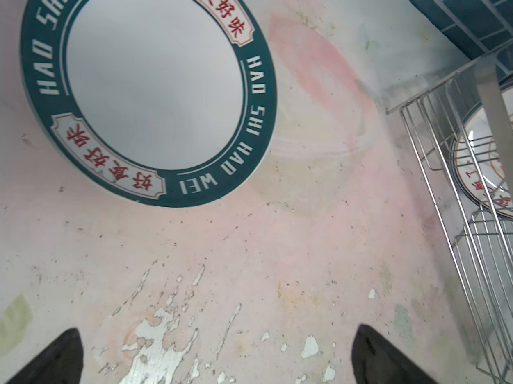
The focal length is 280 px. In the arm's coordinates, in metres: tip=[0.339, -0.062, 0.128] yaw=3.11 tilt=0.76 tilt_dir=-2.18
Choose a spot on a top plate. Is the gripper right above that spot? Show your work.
Top plate: at (148, 63)
Spot straight below the gripper: (136, 280)
Error right in the image ~ 0.000 m
Error up in the image ~ 0.151 m
Image right, in the arm's axes = (cos(yaw), sin(yaw)) = (cos(3.11), sin(3.11)) = (-1.000, 0.032)
Image up, in the arm's axes = (-sin(yaw), cos(yaw)) = (-0.032, -1.000)
Move = error right * image right + error up * image up = 0.000 * (-1.000, 0.032) + 0.151 * (-0.032, -1.000) = (-0.005, -0.151) m
New position = tip + move = (0.339, -0.062) + (-0.005, -0.151) = (0.334, -0.213) m
Length of the move = sqrt((-0.005)**2 + (-0.151)**2) = 0.151 m
Lined up (within 0.02 m)? 0.151 >= 0.02, so no
